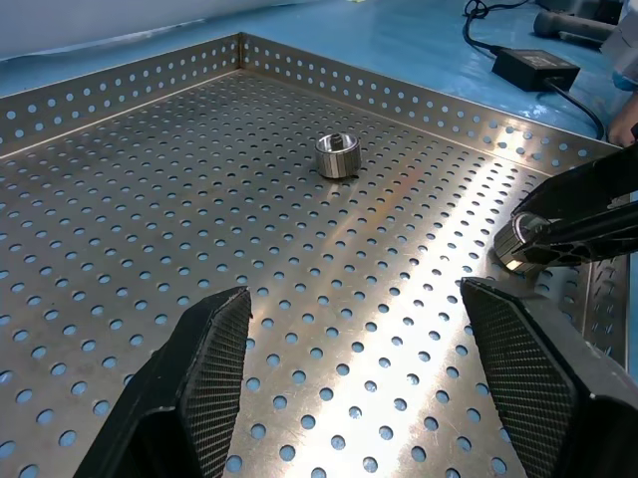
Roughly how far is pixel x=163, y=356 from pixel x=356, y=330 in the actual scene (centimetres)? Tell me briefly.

The 3D distance between pixel x=163, y=356 and pixel x=356, y=330 comes to 14.5 cm.

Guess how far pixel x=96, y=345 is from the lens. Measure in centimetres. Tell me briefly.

The distance from the camera to pixel x=96, y=345 is 19.1 cm.

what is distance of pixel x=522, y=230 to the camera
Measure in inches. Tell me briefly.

Along the camera's viewing axis, pixel x=522, y=230 is 9.2 in out.

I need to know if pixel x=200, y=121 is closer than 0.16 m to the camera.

No.

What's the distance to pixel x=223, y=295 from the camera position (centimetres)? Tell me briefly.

From the lens, pixel x=223, y=295 is about 9.8 cm away.

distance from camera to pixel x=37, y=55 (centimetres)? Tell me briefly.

The estimated depth of pixel x=37, y=55 from the camera is 44.2 cm.

